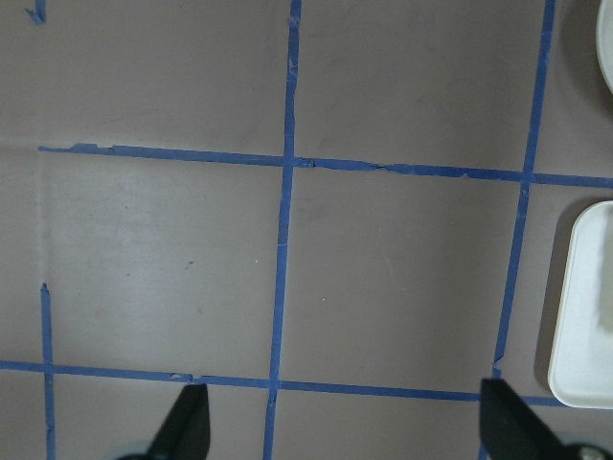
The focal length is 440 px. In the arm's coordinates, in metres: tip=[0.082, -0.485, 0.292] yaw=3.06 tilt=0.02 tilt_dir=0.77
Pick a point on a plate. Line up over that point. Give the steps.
Plate: at (581, 352)
Where the gripper would land: (325, 254)
Gap right in the picture ≈ 0.273 m
Gap up in the picture ≈ -0.109 m
Picture right, in the arm's axes = (cos(yaw), sin(yaw)) = (cos(3.06), sin(3.06)) = (-0.997, 0.082)
Picture up, in the arm's axes = (-sin(yaw), cos(yaw)) = (-0.082, -0.997)
Move = gap right × picture right + gap up × picture up = 0.273 × (-0.997, 0.082) + (-0.109) × (-0.082, -0.997) = (-0.263, 0.131) m
Target = tip + move = (0.082, -0.485) + (-0.263, 0.131) = (-0.181, -0.354) m
Distance to move = √((-0.263)² + 0.131²) = 0.294 m
Lined up to begin with (within 0.02 m)? 0.294 ≥ 0.02, so no
